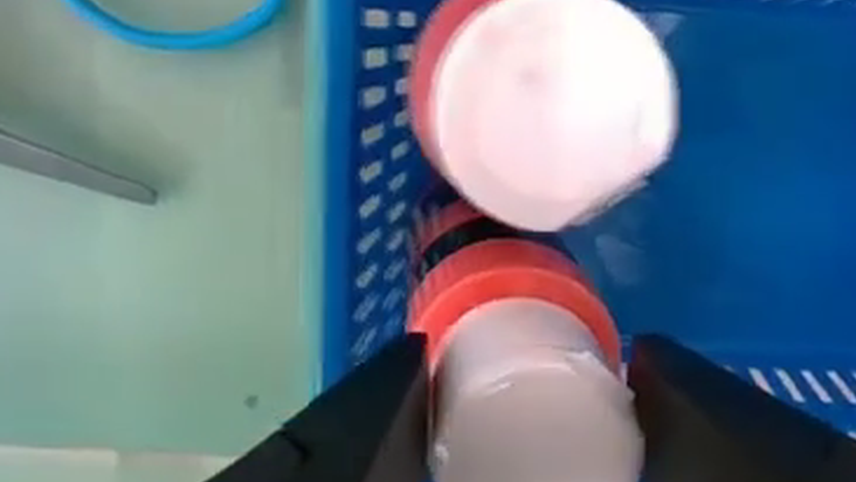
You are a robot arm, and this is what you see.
Input: Could you estimate how far the white cap at <555, 83> is from the camera (centimeters)?
Output: Approximately 8.1 cm.
Input: Any idea how wide the white cap at <555, 83> is (centimeters)?
Output: I'd estimate 2.7 cm.
Input: Q: distance between the paint bottle at <539, 445> and the white cap at <555, 83> (centimeters)?
Output: 4.4 cm
